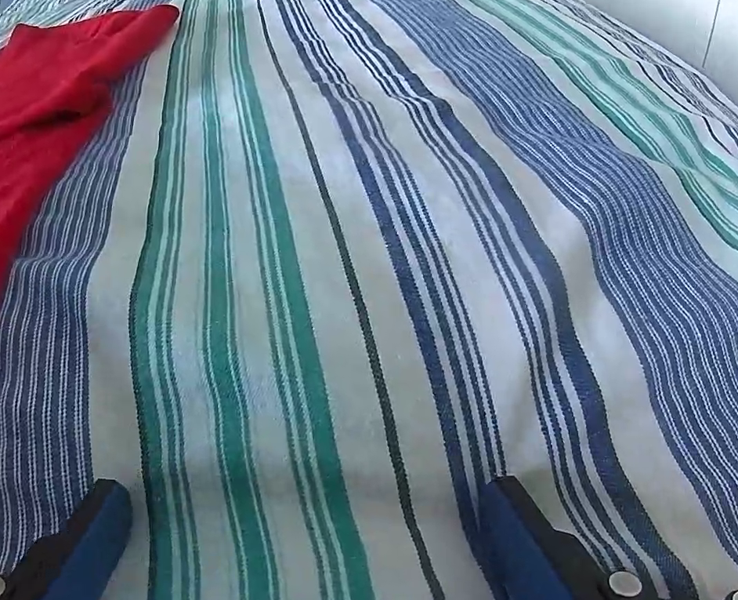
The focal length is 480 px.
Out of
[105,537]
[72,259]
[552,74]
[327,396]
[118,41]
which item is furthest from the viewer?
[118,41]

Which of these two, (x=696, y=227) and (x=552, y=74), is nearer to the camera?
(x=696, y=227)

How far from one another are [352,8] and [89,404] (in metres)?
0.288

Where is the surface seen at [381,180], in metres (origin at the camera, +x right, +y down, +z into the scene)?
(0.005, -0.039, 0.156)

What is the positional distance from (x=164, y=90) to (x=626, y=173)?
0.720 ft

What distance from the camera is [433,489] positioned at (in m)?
0.090

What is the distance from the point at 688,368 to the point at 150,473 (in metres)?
0.137

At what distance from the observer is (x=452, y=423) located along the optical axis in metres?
0.100

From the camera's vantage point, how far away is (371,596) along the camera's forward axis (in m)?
0.076

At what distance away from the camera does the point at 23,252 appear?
138 mm

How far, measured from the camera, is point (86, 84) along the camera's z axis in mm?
209

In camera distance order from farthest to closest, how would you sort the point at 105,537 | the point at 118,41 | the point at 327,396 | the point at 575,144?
the point at 118,41 > the point at 575,144 > the point at 327,396 > the point at 105,537

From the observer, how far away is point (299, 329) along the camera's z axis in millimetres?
116

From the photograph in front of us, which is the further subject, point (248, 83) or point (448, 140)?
point (248, 83)

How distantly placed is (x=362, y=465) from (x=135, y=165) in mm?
150

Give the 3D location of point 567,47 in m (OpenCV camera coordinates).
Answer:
(0.119, -0.148, 0.237)

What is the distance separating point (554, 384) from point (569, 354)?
0.033ft

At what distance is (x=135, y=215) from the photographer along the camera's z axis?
15.0 centimetres

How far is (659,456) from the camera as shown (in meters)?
0.095

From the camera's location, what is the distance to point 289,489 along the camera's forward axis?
89 millimetres

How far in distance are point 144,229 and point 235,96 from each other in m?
0.096

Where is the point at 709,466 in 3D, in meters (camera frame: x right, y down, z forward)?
(0.085, 0.036, 0.091)

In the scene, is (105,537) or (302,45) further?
(302,45)
